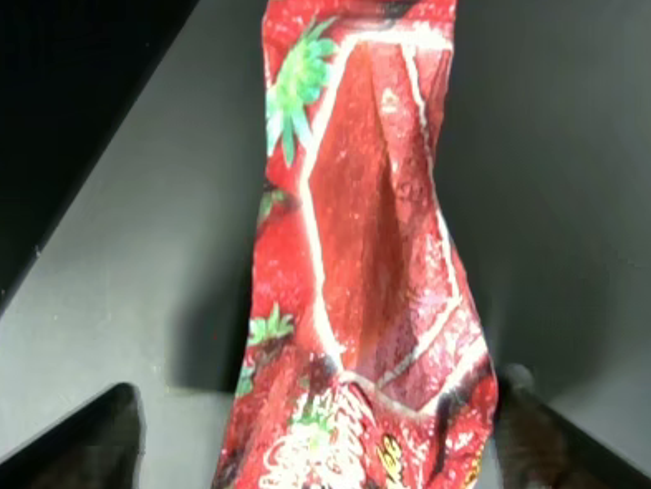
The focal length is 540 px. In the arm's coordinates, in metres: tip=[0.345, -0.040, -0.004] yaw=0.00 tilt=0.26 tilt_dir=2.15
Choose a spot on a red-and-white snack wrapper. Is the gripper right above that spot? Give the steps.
Red-and-white snack wrapper: at (361, 423)
Where the gripper would land: (318, 404)
Offset right in the image ≈ 0.007 m
Offset up in the image ≈ -0.003 m
Image right, in the arm's axes = (cos(yaw), sin(yaw)) = (cos(0.00), sin(0.00)) = (1.000, 0.000)
Image up, in the arm's axes = (-sin(yaw), cos(yaw)) = (0.000, 1.000)
Move = offset right · image right + offset up · image up = 0.007 · (1.000, 0.000) + (-0.003) · (0.000, 1.000) = (0.007, -0.003) m
Goal = tip + move = (0.345, -0.040) + (0.007, -0.003) = (0.352, -0.043) m
Distance to move = √(0.007² + (-0.003)²) = 0.008 m
Lined up (within 0.02 m)? 0.008 < 0.02, so yes
